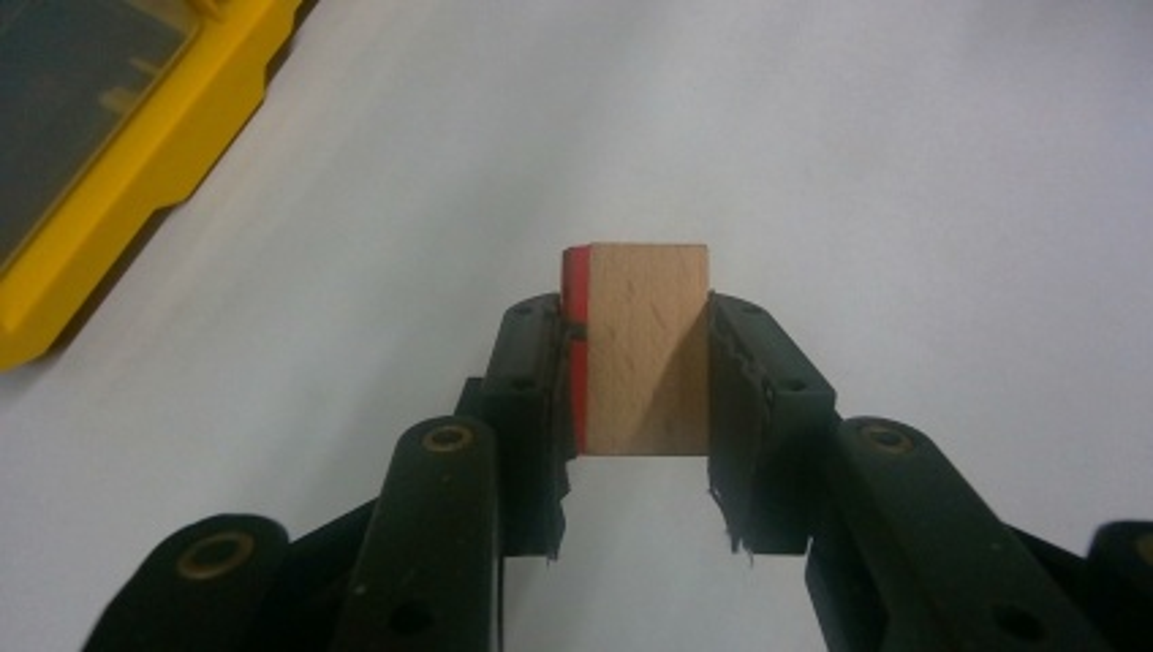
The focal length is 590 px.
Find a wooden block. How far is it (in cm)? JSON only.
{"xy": [645, 419], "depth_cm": 8.7}
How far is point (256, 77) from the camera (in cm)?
21.6
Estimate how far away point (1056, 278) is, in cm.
18.9
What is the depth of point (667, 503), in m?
0.178
